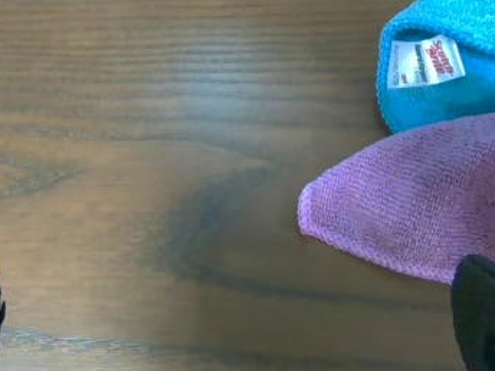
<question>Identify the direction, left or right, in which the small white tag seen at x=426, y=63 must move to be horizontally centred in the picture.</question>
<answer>left</answer>
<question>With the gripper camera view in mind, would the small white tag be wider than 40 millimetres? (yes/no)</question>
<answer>no</answer>
